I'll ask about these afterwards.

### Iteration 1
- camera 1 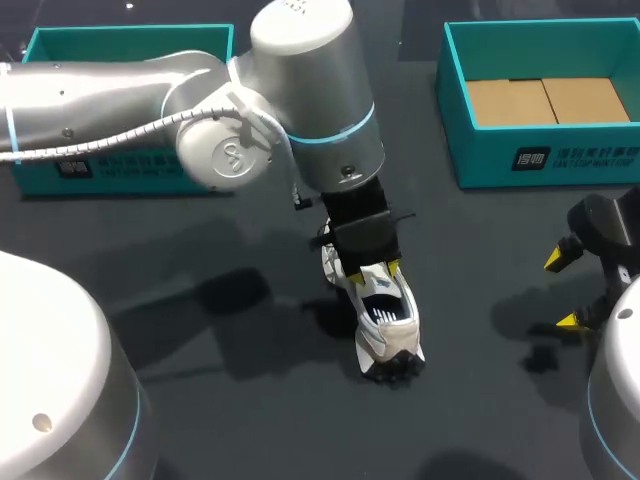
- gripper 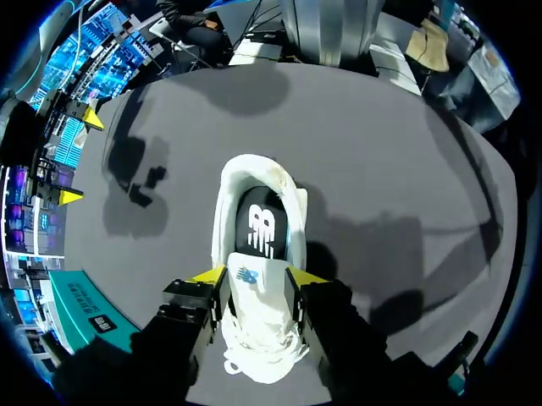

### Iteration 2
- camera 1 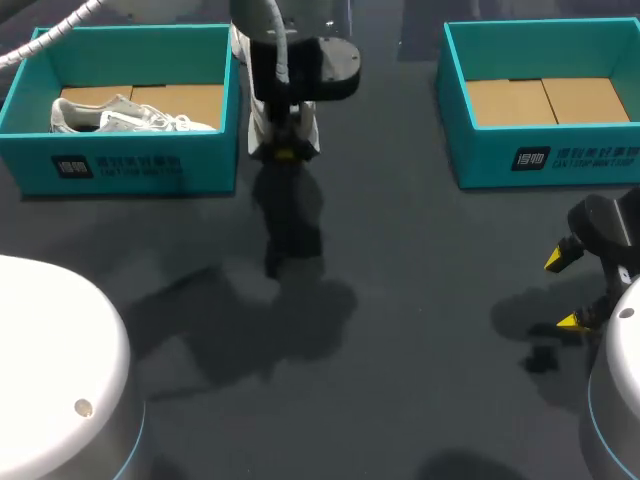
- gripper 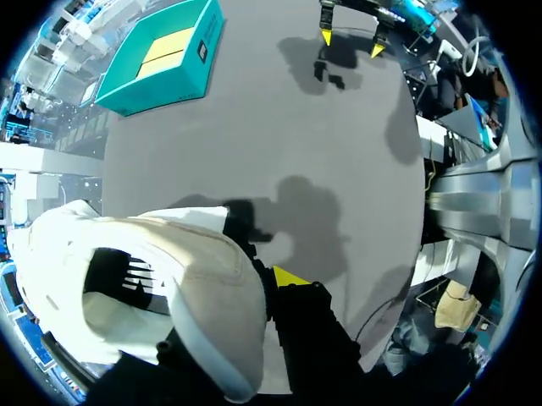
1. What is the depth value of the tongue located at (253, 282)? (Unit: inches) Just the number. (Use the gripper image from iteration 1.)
5.5
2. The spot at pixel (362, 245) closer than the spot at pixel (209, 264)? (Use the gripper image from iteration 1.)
Yes.
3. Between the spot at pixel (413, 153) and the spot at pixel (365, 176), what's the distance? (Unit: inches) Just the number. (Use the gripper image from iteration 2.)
7.6
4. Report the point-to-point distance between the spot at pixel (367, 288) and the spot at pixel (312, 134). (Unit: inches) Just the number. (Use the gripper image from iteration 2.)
16.1
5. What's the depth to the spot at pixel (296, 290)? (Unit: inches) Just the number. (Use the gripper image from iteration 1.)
3.4
